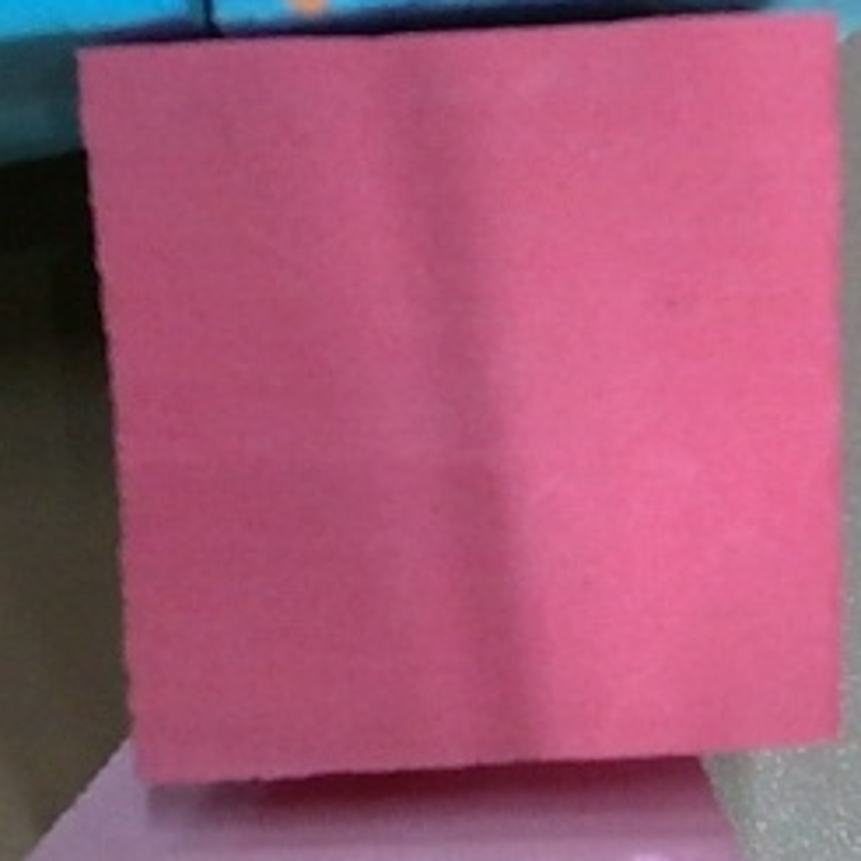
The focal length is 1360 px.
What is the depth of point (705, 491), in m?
0.111
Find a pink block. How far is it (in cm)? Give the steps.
Position in the image: (474, 302)
Opposite edges: (457, 33), (494, 760)
Size in the image = √((494 − 457)² + (760 − 33)²) = 728 px
True size ≈ 5.9 cm
Distance from the camera = focal length × true size ÷ size in the image = 1360 × 5.9 ÷ 728 = 11.0 cm
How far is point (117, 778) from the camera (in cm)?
12.9
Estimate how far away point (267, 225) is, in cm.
10.7
